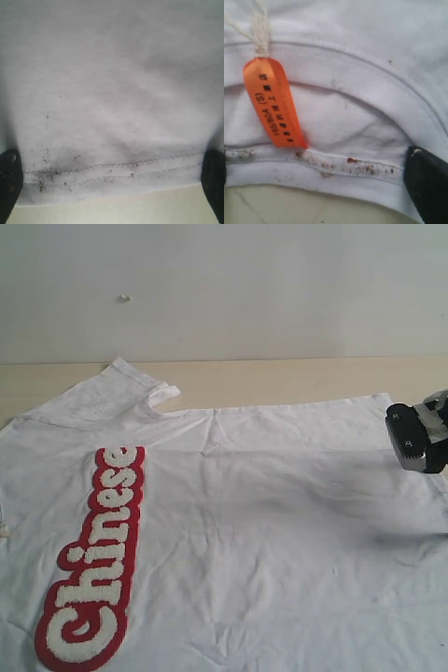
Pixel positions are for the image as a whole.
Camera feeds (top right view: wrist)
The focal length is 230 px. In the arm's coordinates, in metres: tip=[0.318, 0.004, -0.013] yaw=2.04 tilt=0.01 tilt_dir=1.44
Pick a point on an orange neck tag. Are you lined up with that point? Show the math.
Orange neck tag: at (275, 105)
Where the gripper would land: (316, 161)
Gap right in the picture ≈ -0.019 m
Gap up in the picture ≈ 0.036 m
Picture right, in the arm's axes = (cos(yaw), sin(yaw)) = (cos(2.04), sin(2.04)) = (-0.452, 0.892)
Picture up, in the arm's axes = (-sin(yaw), cos(yaw)) = (-0.892, -0.452)
Move = gap right × picture right + gap up × picture up = -0.019 × (-0.452, 0.892) + 0.036 × (-0.892, -0.452) = (-0.024, -0.033) m
New position = tip + move = (0.318, 0.004) + (-0.024, -0.033) = (0.294, -0.029) m
Distance to move = √((-0.024)² + (-0.033)²) = 0.041 m
Lined up (within 0.02 m)? 0.041 ≥ 0.02, so no
